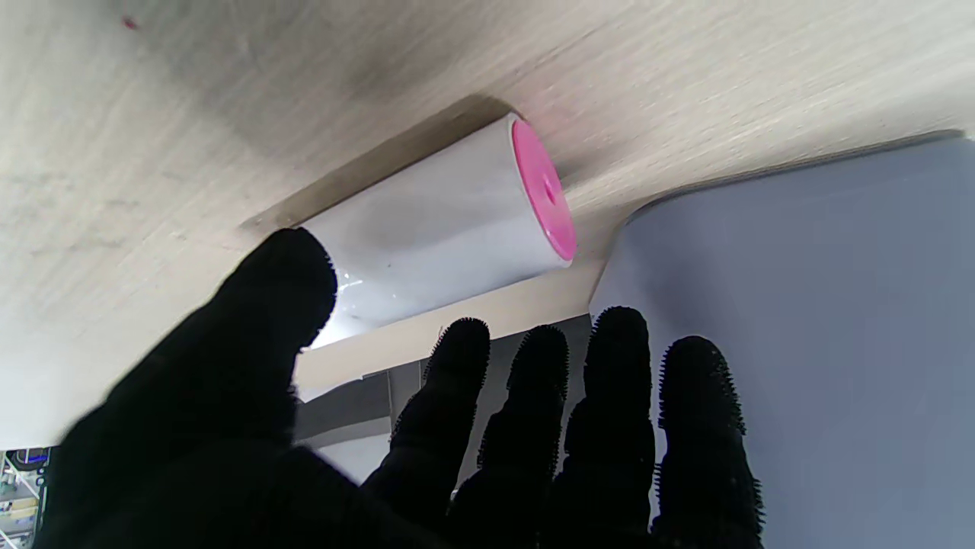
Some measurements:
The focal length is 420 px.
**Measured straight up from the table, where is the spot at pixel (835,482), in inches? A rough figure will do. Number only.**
5

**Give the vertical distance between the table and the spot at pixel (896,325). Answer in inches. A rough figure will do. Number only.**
3

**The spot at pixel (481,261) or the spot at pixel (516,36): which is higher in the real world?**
spot at pixel (481,261)

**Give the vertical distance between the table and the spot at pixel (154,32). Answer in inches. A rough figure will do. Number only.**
0

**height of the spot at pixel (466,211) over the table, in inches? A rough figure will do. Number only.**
1

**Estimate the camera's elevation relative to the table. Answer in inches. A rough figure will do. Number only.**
3

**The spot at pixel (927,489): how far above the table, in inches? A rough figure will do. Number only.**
5

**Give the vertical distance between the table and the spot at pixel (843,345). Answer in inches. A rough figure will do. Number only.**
3

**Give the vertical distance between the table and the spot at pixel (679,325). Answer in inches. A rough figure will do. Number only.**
2

